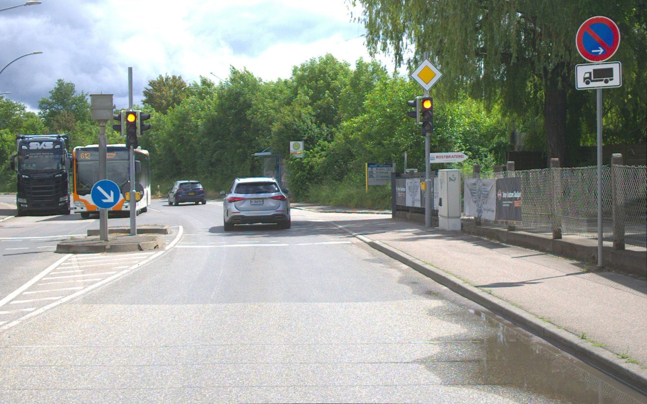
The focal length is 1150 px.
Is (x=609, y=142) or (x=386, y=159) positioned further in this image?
(x=386, y=159)

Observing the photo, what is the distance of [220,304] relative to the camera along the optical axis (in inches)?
534

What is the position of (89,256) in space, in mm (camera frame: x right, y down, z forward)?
(-4450, 1123, 22177)

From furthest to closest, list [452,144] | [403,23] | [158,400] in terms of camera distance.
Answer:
[452,144], [403,23], [158,400]

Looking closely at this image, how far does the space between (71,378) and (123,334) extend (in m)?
2.41

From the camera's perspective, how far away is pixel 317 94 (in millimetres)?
68192

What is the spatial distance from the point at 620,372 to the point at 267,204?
2184 centimetres

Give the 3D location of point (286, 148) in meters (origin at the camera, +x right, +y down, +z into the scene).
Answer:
(-1.96, -2.83, 66.02)

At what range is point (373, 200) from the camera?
180 feet

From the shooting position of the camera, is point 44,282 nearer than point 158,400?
No

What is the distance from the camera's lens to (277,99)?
2913 inches

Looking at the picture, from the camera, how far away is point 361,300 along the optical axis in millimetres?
14065

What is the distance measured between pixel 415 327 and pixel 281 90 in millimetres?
64903

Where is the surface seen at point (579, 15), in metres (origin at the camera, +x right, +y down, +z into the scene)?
(7.10, -4.98, 31.80)

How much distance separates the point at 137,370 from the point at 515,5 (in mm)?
23657

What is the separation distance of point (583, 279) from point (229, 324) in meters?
5.16

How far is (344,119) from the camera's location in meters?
65.9

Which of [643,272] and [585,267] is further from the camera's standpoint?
[585,267]

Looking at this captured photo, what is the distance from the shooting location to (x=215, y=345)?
10251 millimetres

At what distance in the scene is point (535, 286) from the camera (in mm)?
14100

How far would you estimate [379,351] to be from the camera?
9.91 metres

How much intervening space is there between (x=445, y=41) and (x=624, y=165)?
983 centimetres

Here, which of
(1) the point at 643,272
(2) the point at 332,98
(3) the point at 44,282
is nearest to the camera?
(1) the point at 643,272
